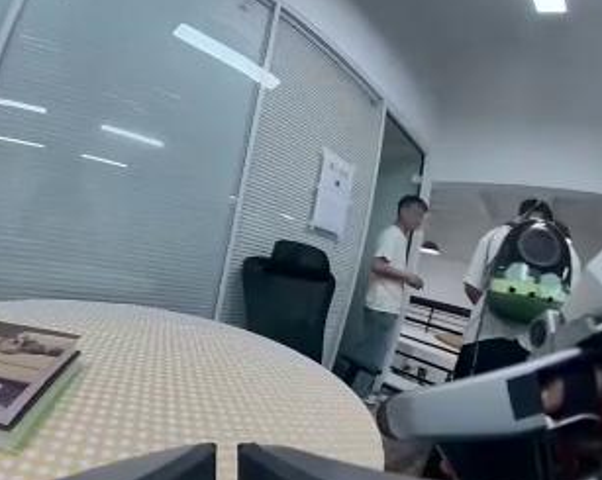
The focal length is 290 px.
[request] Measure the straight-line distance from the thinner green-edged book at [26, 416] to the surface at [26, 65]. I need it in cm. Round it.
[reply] That's roughly 113 cm.
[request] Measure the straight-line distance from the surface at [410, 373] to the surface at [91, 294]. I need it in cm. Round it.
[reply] That's roughly 293 cm.
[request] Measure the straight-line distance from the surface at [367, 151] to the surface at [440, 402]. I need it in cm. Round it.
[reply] That's roughly 218 cm.
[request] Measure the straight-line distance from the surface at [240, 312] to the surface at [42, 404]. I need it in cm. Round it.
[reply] That's roughly 120 cm.
